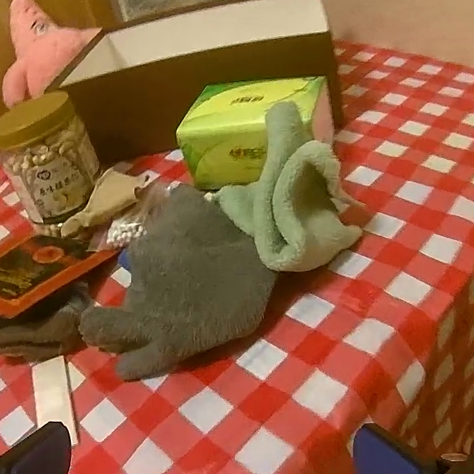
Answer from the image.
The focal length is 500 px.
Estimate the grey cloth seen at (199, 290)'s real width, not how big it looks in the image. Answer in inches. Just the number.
5.9
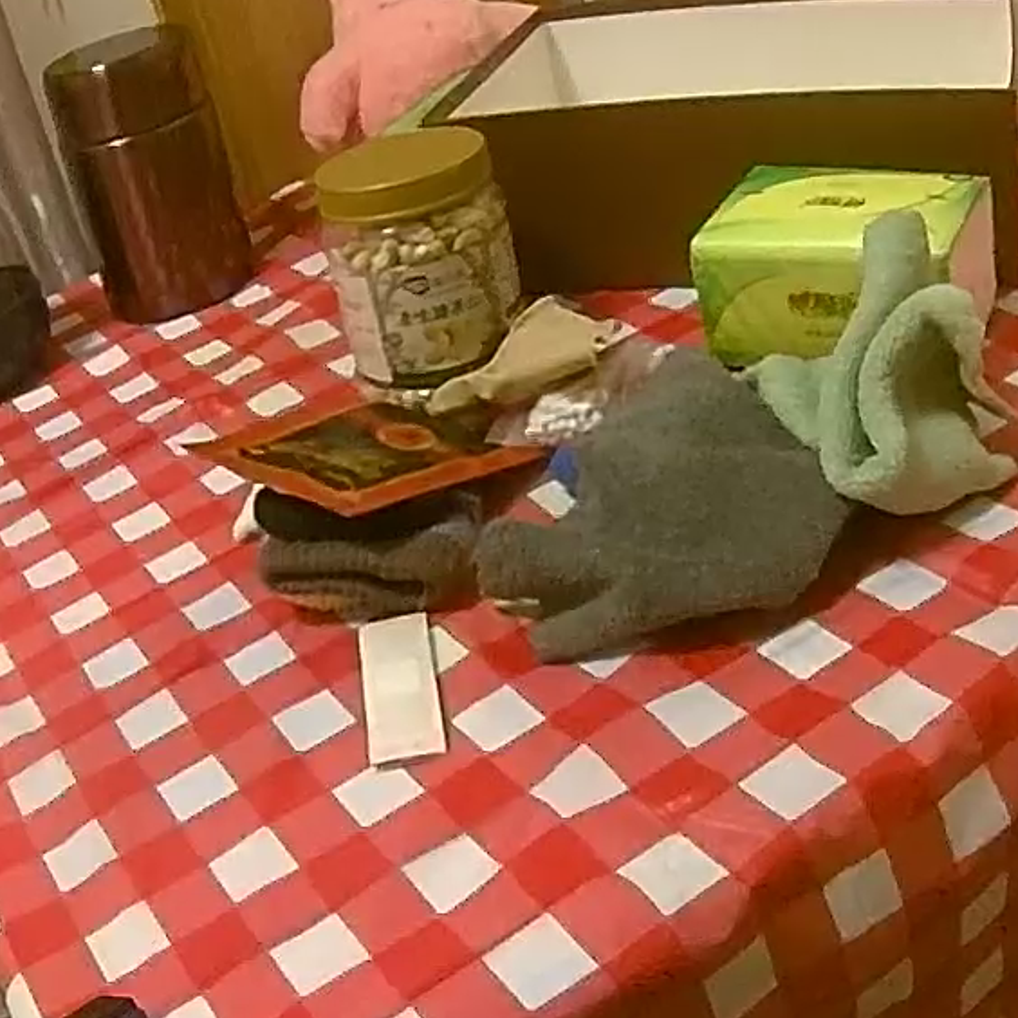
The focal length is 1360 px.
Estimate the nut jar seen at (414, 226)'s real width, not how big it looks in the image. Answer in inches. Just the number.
3.7
